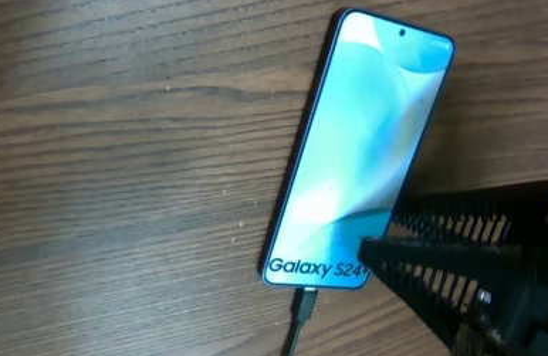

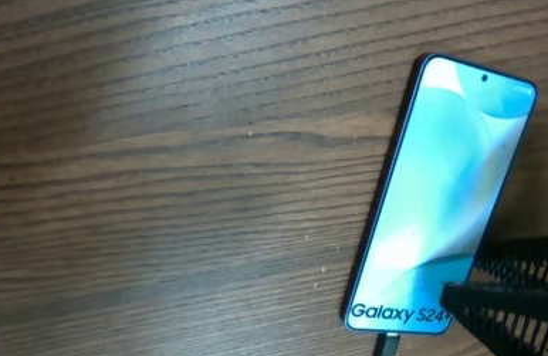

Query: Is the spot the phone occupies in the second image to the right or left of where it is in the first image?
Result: right
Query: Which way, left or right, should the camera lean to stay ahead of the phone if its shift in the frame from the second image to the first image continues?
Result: left
